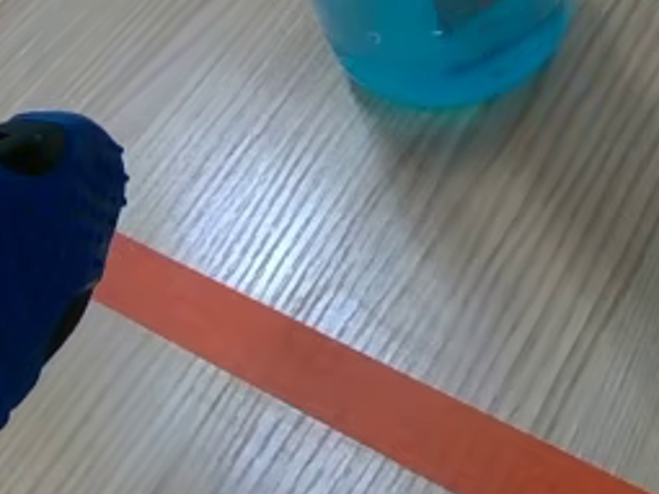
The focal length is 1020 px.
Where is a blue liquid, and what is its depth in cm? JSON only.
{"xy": [388, 34], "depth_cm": 26.9}
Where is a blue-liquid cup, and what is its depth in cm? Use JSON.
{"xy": [450, 21], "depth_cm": 26.4}
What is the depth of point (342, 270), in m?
0.27
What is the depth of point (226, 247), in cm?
28.3
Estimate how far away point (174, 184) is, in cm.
29.9
